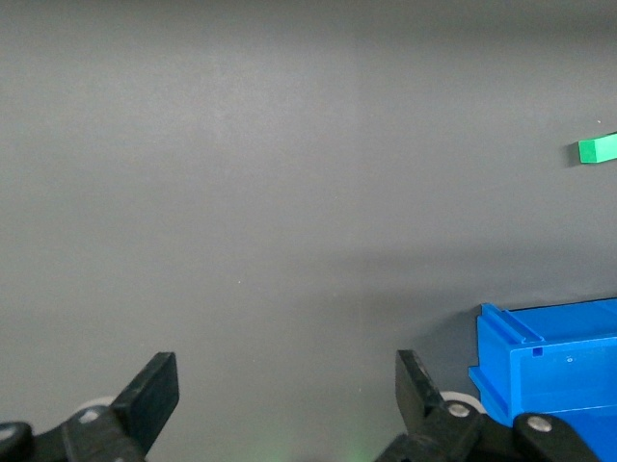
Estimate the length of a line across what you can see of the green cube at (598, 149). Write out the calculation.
Real size ≈ 3.6 cm
Edges: (596, 138), (601, 161)
Size in pixels = √((601 - 596)² + (161 - 138)²) = 24 px
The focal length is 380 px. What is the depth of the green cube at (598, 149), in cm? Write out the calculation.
Depth = focal length · real size / size in pixels = 380 · 3.6 / 24 = 57.0 cm
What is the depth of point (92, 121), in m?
0.572
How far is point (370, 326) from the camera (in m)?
0.636
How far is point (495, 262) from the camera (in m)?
0.612
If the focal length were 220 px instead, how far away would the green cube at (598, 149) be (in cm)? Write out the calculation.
Depth = focal length · real size / size in pixels = 220 · 3.6 / 24 = 33.0 cm
